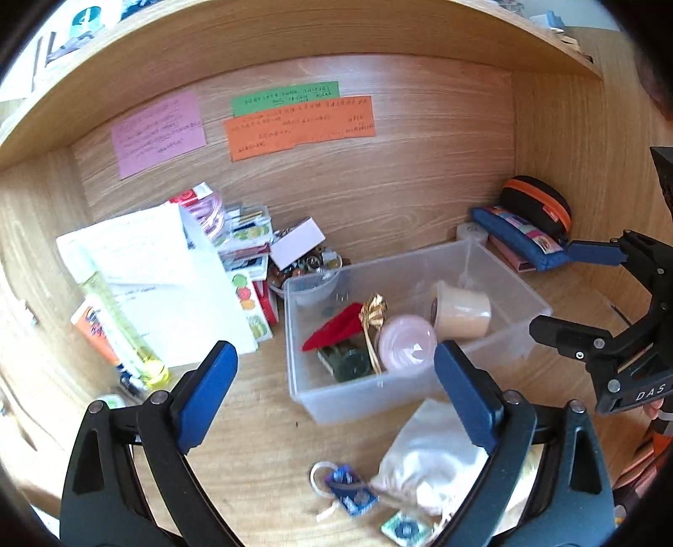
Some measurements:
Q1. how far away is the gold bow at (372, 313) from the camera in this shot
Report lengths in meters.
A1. Roughly 0.252 meters.

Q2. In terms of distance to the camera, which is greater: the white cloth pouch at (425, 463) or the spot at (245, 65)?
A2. The spot at (245, 65).

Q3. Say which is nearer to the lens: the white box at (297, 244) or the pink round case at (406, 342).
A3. The pink round case.

